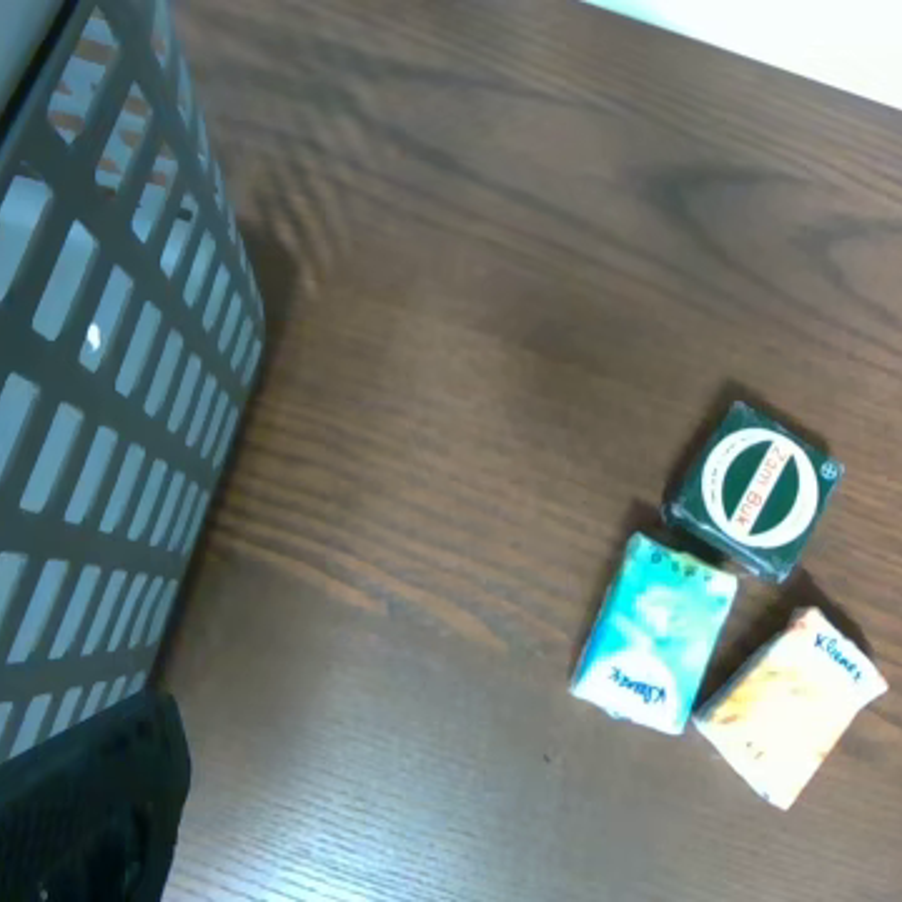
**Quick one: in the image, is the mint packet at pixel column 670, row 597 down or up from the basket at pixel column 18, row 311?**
down

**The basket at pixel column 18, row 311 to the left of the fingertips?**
yes

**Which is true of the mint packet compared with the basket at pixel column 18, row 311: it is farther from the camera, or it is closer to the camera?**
farther

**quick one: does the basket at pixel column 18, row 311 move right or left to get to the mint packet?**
right

